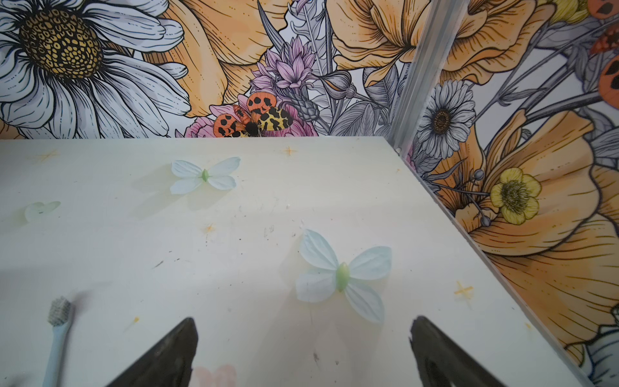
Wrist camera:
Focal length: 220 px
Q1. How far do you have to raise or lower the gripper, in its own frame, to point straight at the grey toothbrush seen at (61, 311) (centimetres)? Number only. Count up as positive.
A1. -6.8

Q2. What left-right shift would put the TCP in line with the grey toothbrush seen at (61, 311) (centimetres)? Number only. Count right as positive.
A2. -20.4

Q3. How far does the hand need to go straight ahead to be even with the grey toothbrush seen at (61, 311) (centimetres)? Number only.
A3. 6.0

